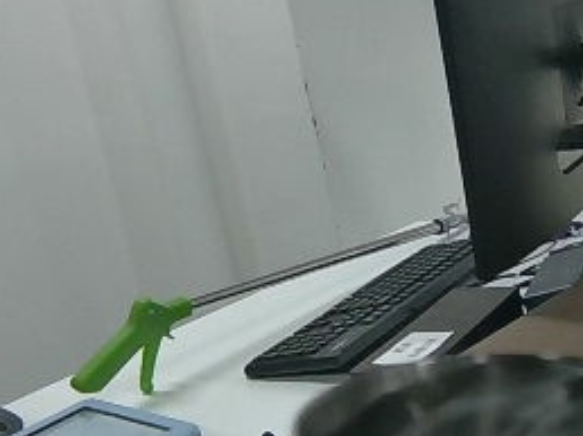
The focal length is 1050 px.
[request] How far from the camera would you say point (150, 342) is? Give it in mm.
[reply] 1220 millimetres
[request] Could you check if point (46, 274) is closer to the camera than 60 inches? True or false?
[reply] False
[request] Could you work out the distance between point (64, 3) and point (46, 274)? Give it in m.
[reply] 0.692 metres
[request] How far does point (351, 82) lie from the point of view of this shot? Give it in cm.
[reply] 246.8 centimetres
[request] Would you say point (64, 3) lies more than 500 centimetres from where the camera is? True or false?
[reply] False
